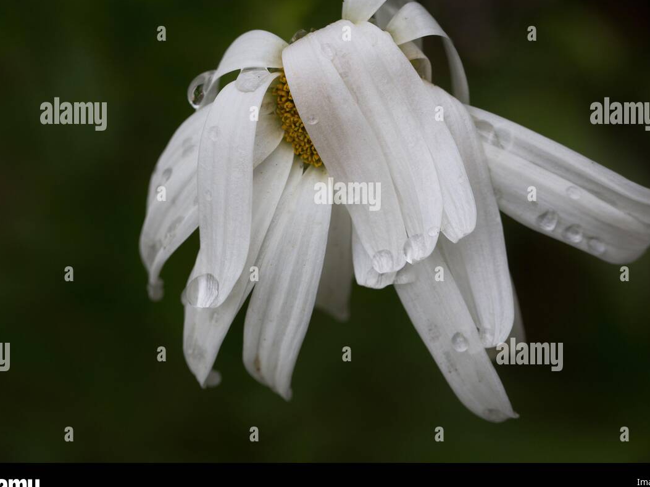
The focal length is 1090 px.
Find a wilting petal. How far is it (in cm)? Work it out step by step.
Position in the image: (486, 237)
Opposite edges: (452, 97), (494, 344)
Size in the image = √((494 - 452)² + (344 - 97)²) = 251 px
Actual size ≈ 2.6 cm
Depth = focal length × actual size / size in the image = 1090 × 2.6 / 251 = 11.3 cm
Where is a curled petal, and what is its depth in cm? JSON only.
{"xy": [572, 194], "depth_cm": 11.3}
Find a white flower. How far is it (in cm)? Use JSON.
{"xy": [365, 242], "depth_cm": 10.9}
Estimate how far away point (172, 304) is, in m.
0.165
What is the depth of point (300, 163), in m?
0.115
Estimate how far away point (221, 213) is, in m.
0.109
